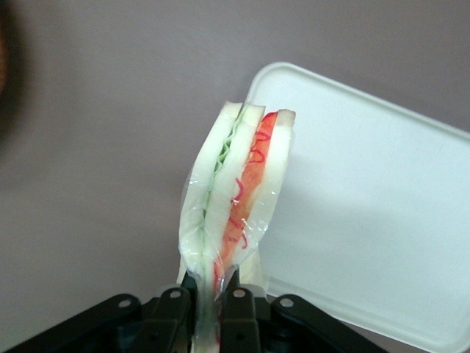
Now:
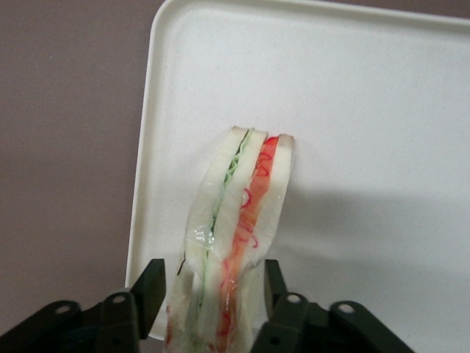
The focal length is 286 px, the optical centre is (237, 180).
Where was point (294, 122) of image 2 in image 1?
[327, 157]
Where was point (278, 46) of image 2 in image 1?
[328, 109]
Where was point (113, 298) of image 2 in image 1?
on the gripper
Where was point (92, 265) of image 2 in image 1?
[171, 221]
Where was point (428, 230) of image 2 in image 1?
[390, 238]
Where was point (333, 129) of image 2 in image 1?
[348, 166]
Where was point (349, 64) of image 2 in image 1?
[367, 129]
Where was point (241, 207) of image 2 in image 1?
moved
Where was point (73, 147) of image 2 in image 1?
[178, 141]
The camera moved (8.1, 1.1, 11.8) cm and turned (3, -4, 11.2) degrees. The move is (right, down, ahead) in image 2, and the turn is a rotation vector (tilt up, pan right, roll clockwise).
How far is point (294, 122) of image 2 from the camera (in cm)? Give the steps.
In image 1: (327, 157)
Lens distortion: small
Without the rotation = (327, 157) rotated by (-3, 4, -11.2) degrees = (344, 152)
Shift in x = 344 - 294 = 50 px
Pixels from centre = 344 - 237 = 107 px
Depth = (focal length × move right - pixels from centre × move ahead) / shift = (286 × 8.1 - 107 × 11.8) / 50 = (2316.6 - 1262.6) / 50 = 1054 / 50 = 21.1 cm
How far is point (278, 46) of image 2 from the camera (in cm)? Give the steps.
In image 1: (328, 109)
Lens distortion: small
Without the rotation = (328, 109) rotated by (-3, 4, -11.2) degrees = (335, 105)
Shift in y = 105 - 46 = 59 px
Pixels from centre = 105 - 180 = -75 px
Depth = (focal length × move down - pixels from centre × move ahead) / shift = (286 × 1.1 - (-75) × 11.8) / 59 = (314.6 - (-885)) / 59 = 1199.6 / 59 = 20.3 cm
